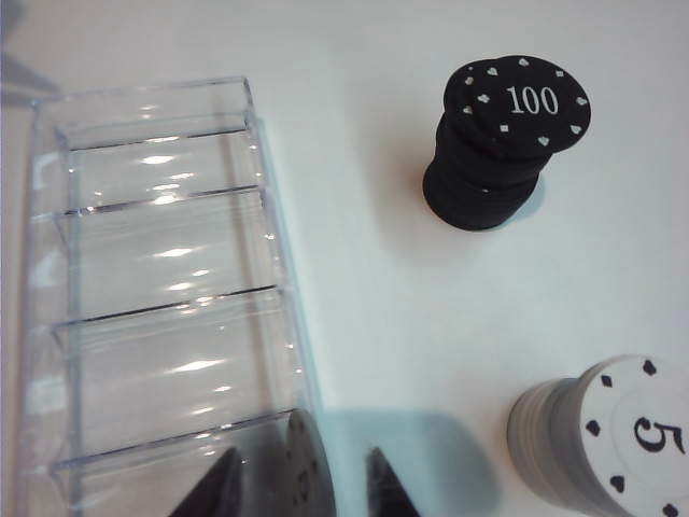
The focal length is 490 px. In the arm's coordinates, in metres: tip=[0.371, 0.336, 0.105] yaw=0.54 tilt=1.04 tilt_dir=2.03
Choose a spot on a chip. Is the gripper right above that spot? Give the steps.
Chip: at (307, 474)
Going straight down, the gripper lands at: (298, 461)
Gap right in the image ≈ 0.003 m
Gap up in the image ≈ -0.003 m
Image right, in the arm's axes = (cos(yaw), sin(yaw)) = (cos(0.54), sin(0.54)) = (0.858, 0.514)
Image up, in the arm's axes = (-sin(yaw), cos(yaw)) = (-0.514, 0.858)
Move = gap right × image right + gap up × image up = 0.003 × (0.858, 0.514) + (-0.003) × (-0.514, 0.858) = (0.004, -0.001) m
Goal = tip + move = (0.371, 0.336) + (0.004, -0.001) = (0.375, 0.335) m
Length of the move = √(0.004² + (-0.001)²) = 0.004 m
Lined up (within 0.02 m)? 0.004 < 0.02, so yes
